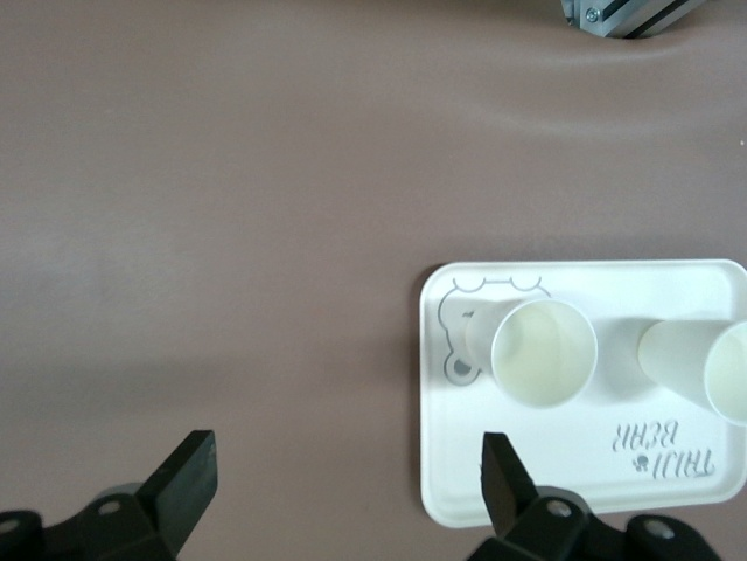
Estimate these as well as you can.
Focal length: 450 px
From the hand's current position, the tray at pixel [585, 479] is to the right.
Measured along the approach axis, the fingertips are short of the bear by 21 cm.
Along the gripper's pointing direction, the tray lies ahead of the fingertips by 23 cm.
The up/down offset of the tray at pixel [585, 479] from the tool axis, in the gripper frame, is 13 cm down.
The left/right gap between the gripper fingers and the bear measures 8 cm right.
